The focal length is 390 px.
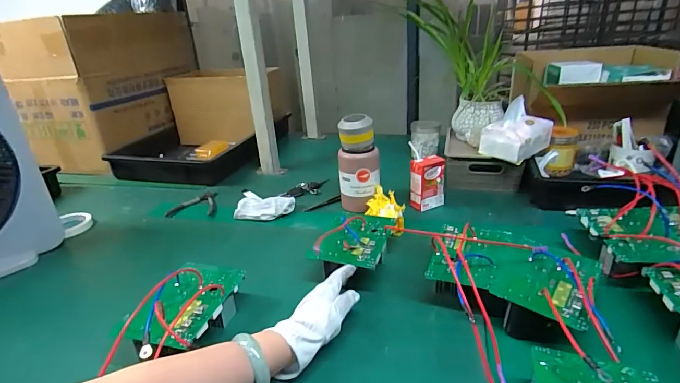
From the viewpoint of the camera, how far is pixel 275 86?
135.3 cm

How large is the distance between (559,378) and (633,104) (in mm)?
792

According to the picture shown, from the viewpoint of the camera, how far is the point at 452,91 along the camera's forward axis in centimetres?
196.5

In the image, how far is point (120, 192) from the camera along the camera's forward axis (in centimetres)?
103.0

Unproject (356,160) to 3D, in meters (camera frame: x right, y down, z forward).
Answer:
(0.035, -0.064, 0.804)

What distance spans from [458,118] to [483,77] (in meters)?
0.11

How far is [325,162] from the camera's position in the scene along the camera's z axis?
1133 millimetres

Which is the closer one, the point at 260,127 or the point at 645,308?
the point at 645,308

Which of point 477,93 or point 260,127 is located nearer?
point 477,93

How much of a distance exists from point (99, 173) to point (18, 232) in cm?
47.3

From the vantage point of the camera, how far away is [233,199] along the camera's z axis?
94.7cm

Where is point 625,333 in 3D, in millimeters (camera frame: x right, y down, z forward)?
(375, 187, 511)

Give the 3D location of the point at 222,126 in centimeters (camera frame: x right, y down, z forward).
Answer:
(-38.3, -21.2, 127.2)

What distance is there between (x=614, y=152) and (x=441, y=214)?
1.357ft

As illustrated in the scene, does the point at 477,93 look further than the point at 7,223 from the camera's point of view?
Yes

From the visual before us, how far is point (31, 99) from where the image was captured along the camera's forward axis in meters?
1.06

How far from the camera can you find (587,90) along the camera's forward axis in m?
0.89

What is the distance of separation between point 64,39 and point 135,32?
0.617 feet

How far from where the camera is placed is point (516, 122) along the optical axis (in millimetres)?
827

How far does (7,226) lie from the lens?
2.352 feet

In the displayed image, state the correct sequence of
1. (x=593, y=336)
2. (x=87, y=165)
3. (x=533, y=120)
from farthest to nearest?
(x=87, y=165) > (x=533, y=120) > (x=593, y=336)

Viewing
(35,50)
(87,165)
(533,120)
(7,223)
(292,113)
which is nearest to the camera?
(7,223)

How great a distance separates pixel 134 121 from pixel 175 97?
163mm
